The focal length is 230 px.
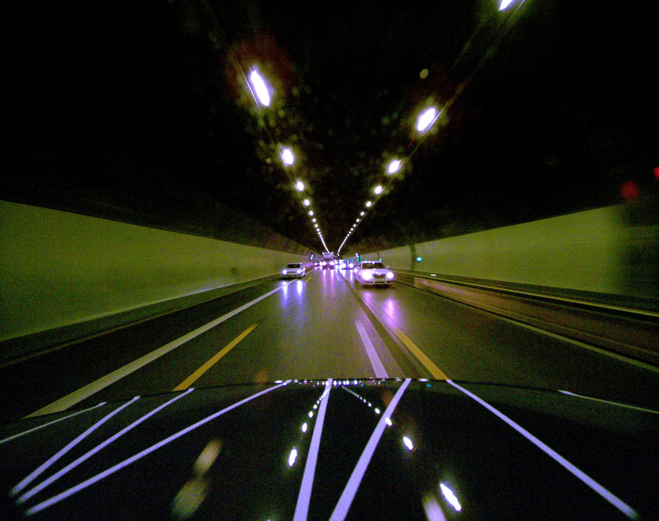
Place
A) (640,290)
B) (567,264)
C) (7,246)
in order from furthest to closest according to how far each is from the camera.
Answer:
(567,264) > (640,290) > (7,246)

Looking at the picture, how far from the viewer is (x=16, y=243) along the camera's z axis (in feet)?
17.3

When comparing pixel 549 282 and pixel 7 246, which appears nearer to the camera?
pixel 7 246

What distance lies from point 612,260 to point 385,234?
26665mm

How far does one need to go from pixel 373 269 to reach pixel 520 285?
301 inches

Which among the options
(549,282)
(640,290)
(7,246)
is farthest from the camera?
(549,282)

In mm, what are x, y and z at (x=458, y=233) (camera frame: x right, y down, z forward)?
(9314, -2141, 16902)

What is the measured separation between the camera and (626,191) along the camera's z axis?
7205 millimetres

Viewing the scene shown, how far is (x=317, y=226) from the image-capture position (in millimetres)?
37692

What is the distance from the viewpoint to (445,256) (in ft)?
64.3

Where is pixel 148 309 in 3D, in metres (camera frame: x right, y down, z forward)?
(-6.79, 1.73, 8.61)

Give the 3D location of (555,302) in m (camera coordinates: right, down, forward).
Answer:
(7.58, 1.34, 7.82)

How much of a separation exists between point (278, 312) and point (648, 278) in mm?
11388

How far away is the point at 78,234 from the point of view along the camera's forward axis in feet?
21.3

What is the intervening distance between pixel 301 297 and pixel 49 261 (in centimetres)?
774

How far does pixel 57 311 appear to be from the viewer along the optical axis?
5942mm

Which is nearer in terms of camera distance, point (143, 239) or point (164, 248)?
point (143, 239)

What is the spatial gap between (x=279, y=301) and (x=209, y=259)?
6.61 m

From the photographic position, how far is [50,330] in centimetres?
570

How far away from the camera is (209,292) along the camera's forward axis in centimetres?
1310

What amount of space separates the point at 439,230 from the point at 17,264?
71.0ft

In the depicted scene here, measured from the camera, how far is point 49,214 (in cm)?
570
